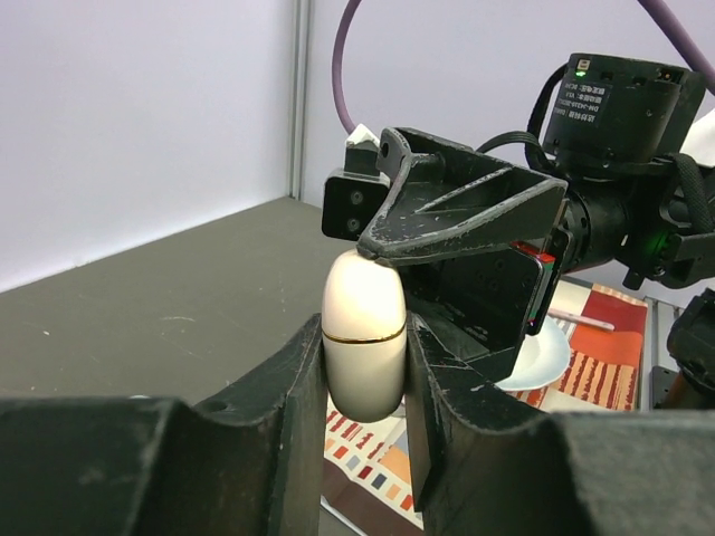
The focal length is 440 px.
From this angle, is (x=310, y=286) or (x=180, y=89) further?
(x=180, y=89)

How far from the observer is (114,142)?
24.77 inches

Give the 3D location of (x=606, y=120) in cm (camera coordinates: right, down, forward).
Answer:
(12.1, -7.4, 21.6)

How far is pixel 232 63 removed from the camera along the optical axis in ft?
2.48

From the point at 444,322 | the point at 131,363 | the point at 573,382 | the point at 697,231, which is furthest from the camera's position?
the point at 573,382

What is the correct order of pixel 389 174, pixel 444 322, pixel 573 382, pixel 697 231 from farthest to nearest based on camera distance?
pixel 573 382, pixel 697 231, pixel 389 174, pixel 444 322

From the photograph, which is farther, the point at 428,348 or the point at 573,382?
the point at 573,382

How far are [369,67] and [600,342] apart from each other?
0.61 m

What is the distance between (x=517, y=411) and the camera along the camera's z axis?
7.2cm

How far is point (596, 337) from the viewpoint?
0.58 metres

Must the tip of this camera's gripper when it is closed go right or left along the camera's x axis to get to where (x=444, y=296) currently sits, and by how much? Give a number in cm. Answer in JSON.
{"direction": "right", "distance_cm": 3.8}

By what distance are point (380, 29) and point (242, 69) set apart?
0.845 feet

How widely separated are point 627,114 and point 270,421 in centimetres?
22.7

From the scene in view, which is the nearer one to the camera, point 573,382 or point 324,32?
point 573,382

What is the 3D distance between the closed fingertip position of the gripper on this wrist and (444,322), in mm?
54

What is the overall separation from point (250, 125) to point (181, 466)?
2.877 feet

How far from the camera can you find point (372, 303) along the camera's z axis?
0.355 feet

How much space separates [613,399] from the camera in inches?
18.77

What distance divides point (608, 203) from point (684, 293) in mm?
579

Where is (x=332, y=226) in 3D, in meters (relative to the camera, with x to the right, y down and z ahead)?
(-0.020, -0.027, 0.278)

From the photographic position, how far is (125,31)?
592 millimetres

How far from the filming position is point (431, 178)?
191 mm

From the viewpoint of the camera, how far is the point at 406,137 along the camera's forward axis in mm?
213

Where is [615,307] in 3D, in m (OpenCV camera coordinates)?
(0.383, 0.059, 0.658)

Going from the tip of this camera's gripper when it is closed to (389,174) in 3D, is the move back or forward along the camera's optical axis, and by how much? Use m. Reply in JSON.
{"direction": "forward", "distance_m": 0.066}

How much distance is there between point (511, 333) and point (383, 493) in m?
0.24

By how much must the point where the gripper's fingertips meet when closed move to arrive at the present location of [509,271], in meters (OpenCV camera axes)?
(0.059, -0.018, 0.030)
